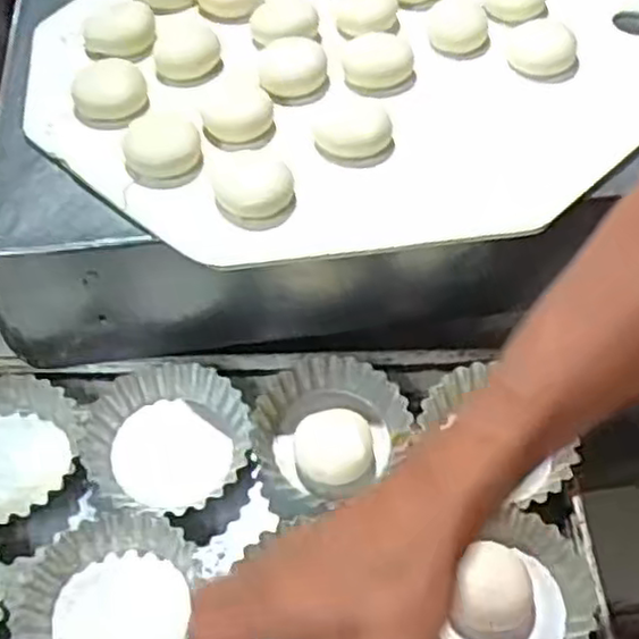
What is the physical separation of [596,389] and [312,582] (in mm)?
141

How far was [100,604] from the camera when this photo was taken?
477 mm

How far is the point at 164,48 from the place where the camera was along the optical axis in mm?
591

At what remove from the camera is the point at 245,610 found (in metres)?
0.335

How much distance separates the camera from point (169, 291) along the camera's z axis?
52.3cm

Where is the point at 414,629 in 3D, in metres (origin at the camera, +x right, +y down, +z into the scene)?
(0.038, 0.122, 0.309)

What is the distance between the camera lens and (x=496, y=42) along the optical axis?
1.910 feet

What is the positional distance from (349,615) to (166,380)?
0.255 metres

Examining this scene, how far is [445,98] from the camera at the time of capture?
0.567 m

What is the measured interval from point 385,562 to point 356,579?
0.55 inches

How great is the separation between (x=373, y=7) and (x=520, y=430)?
41.0cm

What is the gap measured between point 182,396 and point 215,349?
4.0cm

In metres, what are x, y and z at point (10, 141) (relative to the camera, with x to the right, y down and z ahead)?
(-0.209, -0.120, 0.540)

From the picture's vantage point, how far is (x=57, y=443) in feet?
1.716

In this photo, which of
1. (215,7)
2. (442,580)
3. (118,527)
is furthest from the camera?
(215,7)

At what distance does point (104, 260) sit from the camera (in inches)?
19.34

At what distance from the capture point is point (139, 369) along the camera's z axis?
0.542 metres

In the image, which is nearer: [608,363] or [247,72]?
[608,363]

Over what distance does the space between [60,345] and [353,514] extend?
11.35 inches

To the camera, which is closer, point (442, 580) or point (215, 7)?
point (442, 580)

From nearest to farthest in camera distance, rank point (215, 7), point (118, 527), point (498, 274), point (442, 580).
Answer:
1. point (442, 580)
2. point (118, 527)
3. point (498, 274)
4. point (215, 7)

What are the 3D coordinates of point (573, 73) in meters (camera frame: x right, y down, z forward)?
(0.184, -0.178, 0.567)

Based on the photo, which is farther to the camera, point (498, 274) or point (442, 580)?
point (498, 274)
